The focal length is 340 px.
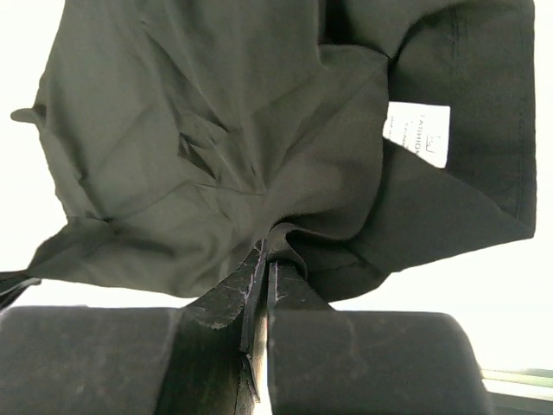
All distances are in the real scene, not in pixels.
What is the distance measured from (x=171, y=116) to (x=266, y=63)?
0.435 ft

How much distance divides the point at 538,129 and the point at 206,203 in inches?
11.17

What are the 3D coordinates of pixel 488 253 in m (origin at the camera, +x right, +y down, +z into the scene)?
(0.130, 0.031, 0.213)

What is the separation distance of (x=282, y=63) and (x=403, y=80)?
3.31 inches

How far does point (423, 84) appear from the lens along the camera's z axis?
0.620 ft

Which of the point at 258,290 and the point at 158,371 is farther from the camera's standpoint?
the point at 258,290

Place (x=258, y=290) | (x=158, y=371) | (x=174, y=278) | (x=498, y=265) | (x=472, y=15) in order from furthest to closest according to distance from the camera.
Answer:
(x=174, y=278) > (x=498, y=265) > (x=472, y=15) > (x=258, y=290) > (x=158, y=371)

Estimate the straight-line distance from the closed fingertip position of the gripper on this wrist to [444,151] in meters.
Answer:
0.114

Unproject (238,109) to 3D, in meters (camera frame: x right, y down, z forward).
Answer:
(-0.036, -0.076, 0.271)

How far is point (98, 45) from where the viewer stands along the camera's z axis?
364 millimetres

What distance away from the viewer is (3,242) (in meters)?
0.733

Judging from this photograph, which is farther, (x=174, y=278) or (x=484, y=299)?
(x=174, y=278)

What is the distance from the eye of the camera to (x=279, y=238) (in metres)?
0.135

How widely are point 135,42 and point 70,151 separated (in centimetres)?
22.3

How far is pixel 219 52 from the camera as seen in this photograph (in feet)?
0.870

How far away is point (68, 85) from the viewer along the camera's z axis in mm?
426

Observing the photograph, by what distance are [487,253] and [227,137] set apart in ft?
0.713

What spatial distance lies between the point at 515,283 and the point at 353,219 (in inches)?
4.97

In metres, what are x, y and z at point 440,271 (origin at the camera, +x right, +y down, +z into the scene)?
(0.110, 0.046, 0.237)

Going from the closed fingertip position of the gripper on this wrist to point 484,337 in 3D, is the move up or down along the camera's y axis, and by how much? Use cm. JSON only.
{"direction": "down", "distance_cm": 7.2}

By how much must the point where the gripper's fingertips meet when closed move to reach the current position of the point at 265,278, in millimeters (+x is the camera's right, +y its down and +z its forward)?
(0, 3, -46)

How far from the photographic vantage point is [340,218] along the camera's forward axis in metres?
0.163

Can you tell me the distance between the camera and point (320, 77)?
0.721 feet

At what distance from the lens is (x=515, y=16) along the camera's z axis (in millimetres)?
163

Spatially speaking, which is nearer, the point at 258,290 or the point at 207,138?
the point at 258,290

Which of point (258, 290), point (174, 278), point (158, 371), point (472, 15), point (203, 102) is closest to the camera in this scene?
point (158, 371)

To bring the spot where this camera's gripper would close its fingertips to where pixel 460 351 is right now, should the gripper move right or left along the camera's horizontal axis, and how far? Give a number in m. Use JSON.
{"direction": "right", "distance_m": 0.022}
